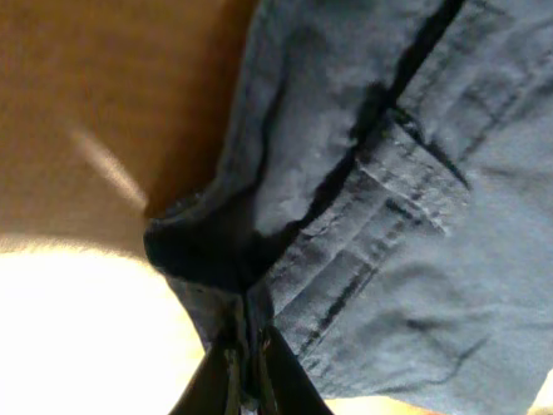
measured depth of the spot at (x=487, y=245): 17.5 centimetres
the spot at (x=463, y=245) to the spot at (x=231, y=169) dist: 11.2 centimetres
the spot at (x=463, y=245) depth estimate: 16.4 centimetres
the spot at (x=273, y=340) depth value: 8.3 centimetres
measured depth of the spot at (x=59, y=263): 8.1 centimetres
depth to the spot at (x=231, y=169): 9.2 centimetres
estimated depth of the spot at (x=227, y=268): 10.3 centimetres
